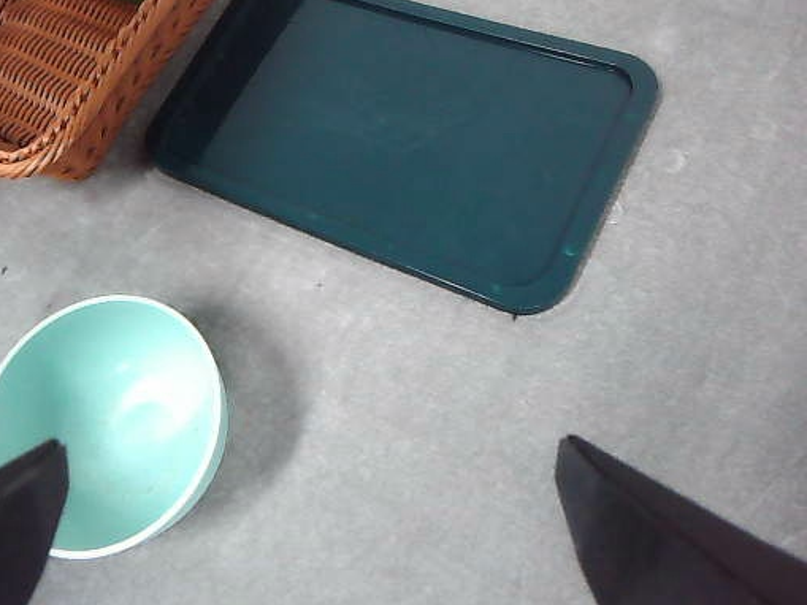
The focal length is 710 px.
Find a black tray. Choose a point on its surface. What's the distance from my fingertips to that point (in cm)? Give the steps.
Where the fingertips would meet: at (318, 461), depth ~ 12.3 cm
Black tray: at (403, 133), depth ~ 41.1 cm
Ahead = object depth - fingertip depth = 41.1 - 12.3 = 28.8 cm
Right of the fingertips ~ 5.1 cm
Down from the fingertips ~ -11.9 cm
Straight-line distance = sqrt(ahead**2 + right**2 + down**2) = sqrt(28.8**2 + 5.1**2 + (-11.9)**2) = 31.6 cm
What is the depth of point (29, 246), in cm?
44.2
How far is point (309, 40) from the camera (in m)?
0.453
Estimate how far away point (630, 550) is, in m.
0.098
